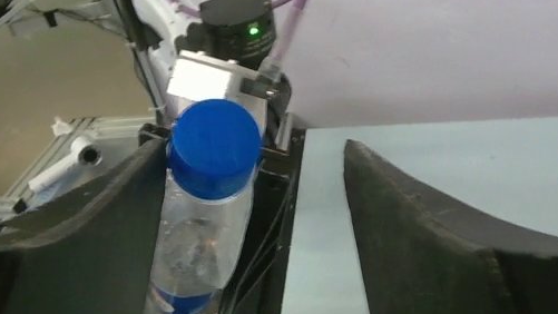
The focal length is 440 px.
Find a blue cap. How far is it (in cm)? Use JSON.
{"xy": [215, 143], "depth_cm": 14.3}
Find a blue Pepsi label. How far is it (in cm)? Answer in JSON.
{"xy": [178, 307], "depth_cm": 21.2}
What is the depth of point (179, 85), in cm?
25.3
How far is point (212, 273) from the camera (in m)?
0.196
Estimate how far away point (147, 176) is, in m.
0.125
